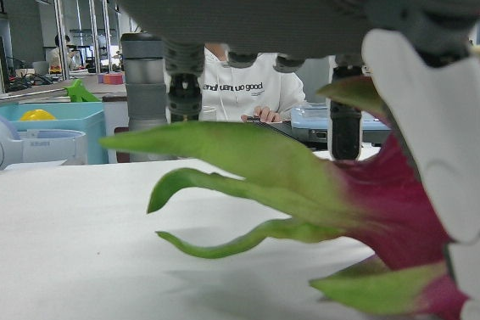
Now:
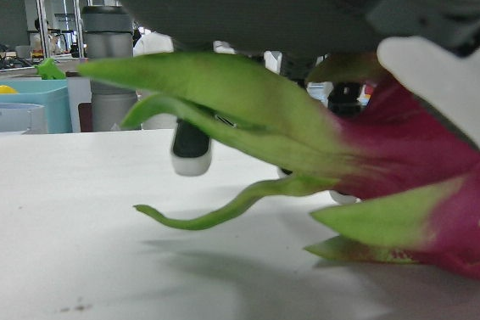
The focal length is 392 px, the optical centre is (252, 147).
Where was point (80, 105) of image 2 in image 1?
[116, 129]
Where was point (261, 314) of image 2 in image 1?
out of view
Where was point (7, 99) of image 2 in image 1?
[47, 126]
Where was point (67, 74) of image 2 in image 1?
[104, 98]
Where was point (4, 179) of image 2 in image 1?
[71, 218]
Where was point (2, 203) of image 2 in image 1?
[77, 247]
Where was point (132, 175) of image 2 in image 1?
[196, 212]
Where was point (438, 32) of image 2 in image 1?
on the gripper
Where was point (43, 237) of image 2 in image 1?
[131, 287]
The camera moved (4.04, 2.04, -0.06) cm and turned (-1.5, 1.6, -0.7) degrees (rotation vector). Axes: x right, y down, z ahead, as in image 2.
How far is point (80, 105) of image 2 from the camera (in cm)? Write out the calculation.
Same point in image 1: (116, 129)
Lens distortion: small
Corrected for the turn = (116, 129) rotated by (1.5, -1.6, 0.7) degrees = (104, 117)
Disparity in x = 104 - 80 = 24 px
Pixels from centre = 104 - 252 = -148 px
Depth = (focal length * move right - pixels from centre * move ahead) / disparity = (392 * 4.04 - (-148) * (-0.06)) / 24 = (1583.68 - 8.88) / 24 = 1574.8 / 24 = 65.6 cm
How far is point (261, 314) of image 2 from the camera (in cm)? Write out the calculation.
Same point in image 1: out of view, so can't triangulate
Depth by eye ~ 14.8 cm
